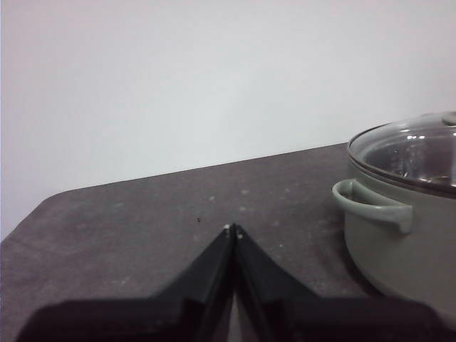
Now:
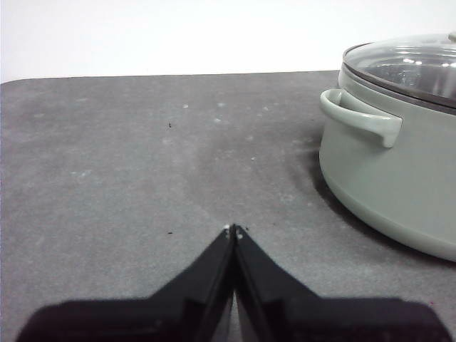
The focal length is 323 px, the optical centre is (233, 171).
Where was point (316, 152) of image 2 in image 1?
[342, 232]
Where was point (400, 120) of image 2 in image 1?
[411, 207]
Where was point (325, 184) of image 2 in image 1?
[358, 267]
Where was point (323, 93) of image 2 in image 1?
[334, 186]
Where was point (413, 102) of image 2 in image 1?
[419, 191]
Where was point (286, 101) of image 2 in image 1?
[305, 180]
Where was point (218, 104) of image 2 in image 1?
[242, 191]
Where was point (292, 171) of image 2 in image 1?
[322, 255]
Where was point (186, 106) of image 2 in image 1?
[212, 198]
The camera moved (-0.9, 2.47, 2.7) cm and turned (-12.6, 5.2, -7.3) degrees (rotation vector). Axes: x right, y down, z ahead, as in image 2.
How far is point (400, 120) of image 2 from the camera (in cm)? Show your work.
In image 1: (411, 207)
Lens distortion: small
With the camera's turn undone = (411, 207) rotated by (12.6, -5.2, 7.3) degrees = (372, 155)
Shift in y = 155 − 120 = 35 px
Pixels from centre = 155 − 171 = -16 px
Depth = (focal length × move down − pixels from centre × move ahead) / shift = (323 × 2.47 − (-16) × 2.7) / 35 = (797.81 − (-43.2)) / 35 = 841.01 / 35 = 24.0 cm
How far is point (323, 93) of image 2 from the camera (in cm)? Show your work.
In image 1: (334, 186)
Lens distortion: small
With the camera's turn undone = (334, 186) rotated by (12.6, -5.2, 7.3) degrees = (305, 126)
Shift in y = 126 − 93 = 33 px
Pixels from centre = 126 − 171 = -45 px
Depth = (focal length × move down − pixels from centre × move ahead) / shift = (323 × 2.47 − (-45) × 2.7) / 33 = (797.81 − (-121.5)) / 33 = 919.31 / 33 = 27.9 cm
